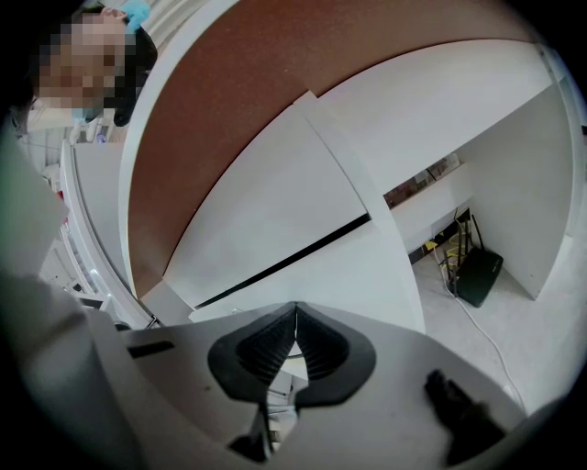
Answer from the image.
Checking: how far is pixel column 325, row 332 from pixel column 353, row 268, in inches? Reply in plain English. About 1.9 in.
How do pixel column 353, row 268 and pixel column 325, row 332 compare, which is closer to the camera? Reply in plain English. Looks like pixel column 325, row 332.
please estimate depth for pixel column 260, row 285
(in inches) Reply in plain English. It's 4.5 in away.
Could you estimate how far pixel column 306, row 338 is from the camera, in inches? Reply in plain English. It's 3.5 in away.
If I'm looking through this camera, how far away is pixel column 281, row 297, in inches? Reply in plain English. Looks like 4.4 in.
